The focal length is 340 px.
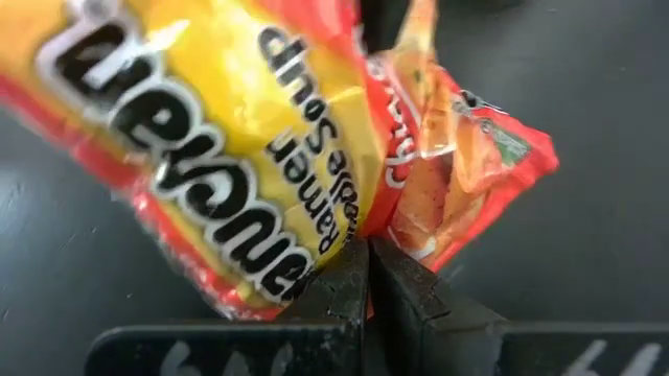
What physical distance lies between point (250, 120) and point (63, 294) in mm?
106

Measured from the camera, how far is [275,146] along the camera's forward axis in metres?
0.065

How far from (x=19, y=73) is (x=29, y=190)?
0.102 m

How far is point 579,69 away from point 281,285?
0.130m

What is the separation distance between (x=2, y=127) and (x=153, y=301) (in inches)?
3.50

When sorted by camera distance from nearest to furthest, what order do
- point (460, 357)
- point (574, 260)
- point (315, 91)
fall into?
point (460, 357), point (315, 91), point (574, 260)

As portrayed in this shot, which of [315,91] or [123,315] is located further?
[123,315]

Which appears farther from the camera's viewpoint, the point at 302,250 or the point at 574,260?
the point at 574,260

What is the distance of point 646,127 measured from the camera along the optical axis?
119mm

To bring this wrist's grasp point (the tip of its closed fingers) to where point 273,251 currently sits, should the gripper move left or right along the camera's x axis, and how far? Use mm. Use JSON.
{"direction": "left", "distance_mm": 24}

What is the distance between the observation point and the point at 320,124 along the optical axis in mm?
70

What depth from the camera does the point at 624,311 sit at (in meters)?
0.108

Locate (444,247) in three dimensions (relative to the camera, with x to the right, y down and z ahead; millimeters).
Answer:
(32, 17, 101)

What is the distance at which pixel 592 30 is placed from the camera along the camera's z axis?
126 millimetres

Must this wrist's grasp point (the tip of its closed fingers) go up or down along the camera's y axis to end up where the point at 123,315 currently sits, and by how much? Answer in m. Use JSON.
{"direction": "down", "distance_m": 0.023}

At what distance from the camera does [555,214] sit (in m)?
0.114

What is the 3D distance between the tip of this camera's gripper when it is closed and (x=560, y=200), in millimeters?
68

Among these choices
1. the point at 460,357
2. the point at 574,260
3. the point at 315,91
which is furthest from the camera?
the point at 574,260

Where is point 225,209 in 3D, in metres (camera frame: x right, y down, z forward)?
(-0.022, 0.003, 0.065)

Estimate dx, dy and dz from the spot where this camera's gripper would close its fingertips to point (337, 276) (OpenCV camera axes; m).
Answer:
(-0.010, 0.000, -0.034)

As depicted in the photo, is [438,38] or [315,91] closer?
[315,91]

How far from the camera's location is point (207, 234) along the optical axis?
0.066 m

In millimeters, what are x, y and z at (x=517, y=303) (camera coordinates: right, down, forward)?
(59, 37, 110)

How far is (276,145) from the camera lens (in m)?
0.065

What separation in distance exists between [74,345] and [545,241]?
0.527 ft

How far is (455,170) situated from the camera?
9.3cm
